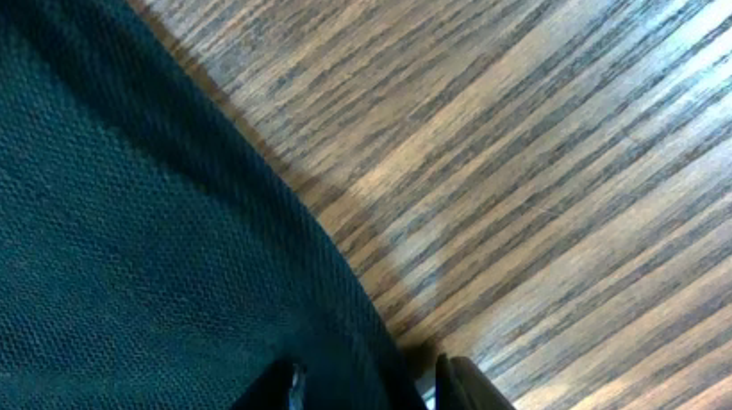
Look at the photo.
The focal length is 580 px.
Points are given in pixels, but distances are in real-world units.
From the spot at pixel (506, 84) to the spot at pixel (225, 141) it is 3.9cm.
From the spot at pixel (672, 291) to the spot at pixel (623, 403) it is 2.5cm.
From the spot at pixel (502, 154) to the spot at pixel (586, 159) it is 1.3cm.
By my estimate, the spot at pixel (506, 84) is 7.9cm from the camera.
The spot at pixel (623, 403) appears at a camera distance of 10.8cm.
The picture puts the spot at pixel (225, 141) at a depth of 7.9cm.
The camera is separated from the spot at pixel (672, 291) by 9.7cm.
